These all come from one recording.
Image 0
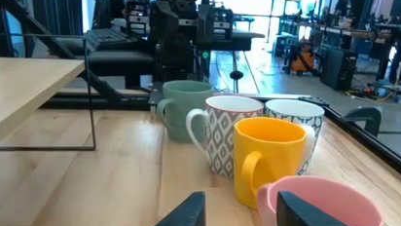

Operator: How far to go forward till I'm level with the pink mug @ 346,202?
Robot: 14.5 centimeters.
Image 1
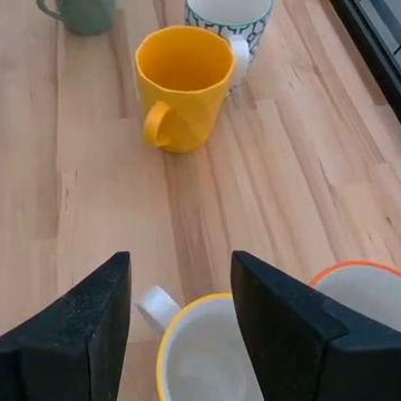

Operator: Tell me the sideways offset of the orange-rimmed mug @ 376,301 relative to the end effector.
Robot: 13.1 centimeters right.
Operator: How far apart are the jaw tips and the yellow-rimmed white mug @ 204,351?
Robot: 15.8 centimeters.
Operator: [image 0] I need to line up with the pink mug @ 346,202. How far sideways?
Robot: 10.2 centimeters right.
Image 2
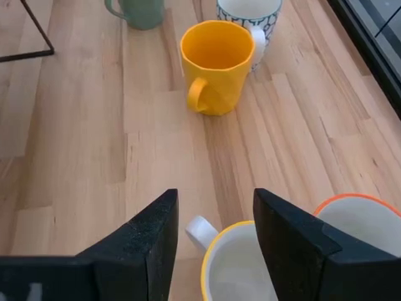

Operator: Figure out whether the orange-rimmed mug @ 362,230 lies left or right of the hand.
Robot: Right.
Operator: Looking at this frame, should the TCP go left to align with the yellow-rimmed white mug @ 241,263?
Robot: Nope.
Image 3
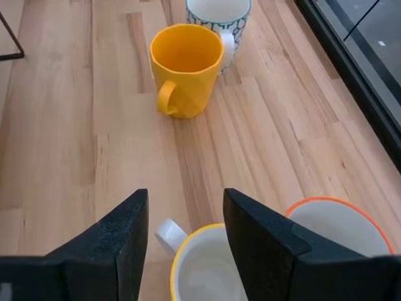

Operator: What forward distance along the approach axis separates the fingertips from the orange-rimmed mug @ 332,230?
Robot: 9.6 centimeters.
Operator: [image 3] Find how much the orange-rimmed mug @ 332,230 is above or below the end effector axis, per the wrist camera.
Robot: 8.8 centimeters down.
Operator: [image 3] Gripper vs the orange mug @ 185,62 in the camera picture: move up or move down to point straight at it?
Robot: Up.
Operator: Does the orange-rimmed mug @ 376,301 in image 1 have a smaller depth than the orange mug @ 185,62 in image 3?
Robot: Yep.
